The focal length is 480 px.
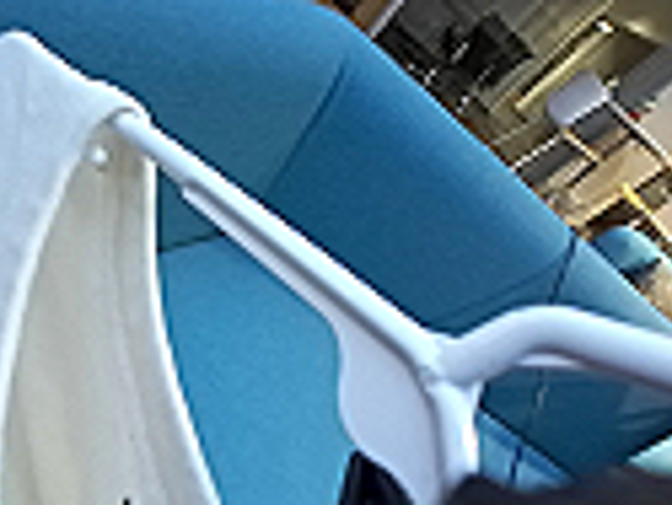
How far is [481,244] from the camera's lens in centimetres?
77.6

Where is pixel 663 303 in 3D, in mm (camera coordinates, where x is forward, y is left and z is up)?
(1603, -1048, -165)

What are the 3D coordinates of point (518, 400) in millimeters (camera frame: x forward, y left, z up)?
(884, -329, -268)

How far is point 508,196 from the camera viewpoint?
76.5 cm

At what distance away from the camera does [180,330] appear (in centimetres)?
57.7

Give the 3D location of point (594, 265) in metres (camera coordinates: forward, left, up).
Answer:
(0.811, -0.419, -0.022)

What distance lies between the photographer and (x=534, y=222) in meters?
0.781

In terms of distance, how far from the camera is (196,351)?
1.877 ft

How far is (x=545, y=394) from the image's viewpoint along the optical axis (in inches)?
34.41

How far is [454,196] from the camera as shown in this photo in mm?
749

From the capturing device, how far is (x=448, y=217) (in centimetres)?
76.3

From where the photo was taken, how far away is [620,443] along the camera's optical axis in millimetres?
917
